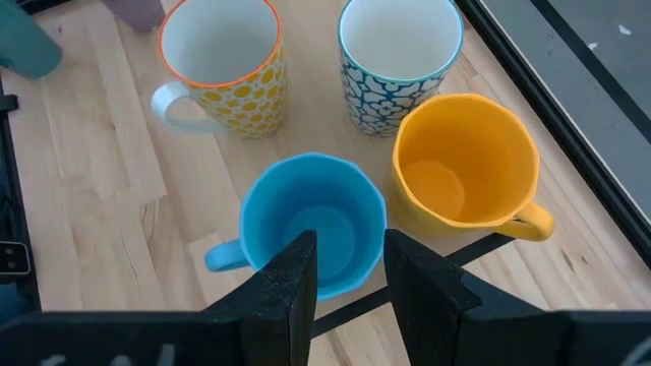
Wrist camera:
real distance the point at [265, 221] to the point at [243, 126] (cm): 9.2
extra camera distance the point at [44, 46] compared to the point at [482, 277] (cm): 9.5
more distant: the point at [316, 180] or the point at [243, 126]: point at [243, 126]
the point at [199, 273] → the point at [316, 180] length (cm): 27.2
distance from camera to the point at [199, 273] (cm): 43.0
